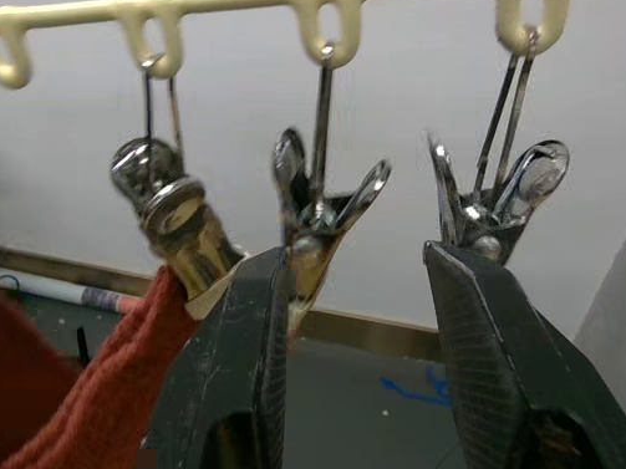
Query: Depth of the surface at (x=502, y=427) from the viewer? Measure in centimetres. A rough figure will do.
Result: 7 centimetres
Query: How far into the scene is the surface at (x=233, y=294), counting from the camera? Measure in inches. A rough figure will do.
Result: 3 inches
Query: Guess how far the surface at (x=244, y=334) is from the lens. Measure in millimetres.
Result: 72 millimetres
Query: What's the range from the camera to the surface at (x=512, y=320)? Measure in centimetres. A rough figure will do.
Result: 7 centimetres
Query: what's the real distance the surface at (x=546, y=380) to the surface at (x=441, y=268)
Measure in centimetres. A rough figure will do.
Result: 4 centimetres
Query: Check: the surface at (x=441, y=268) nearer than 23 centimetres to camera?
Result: yes
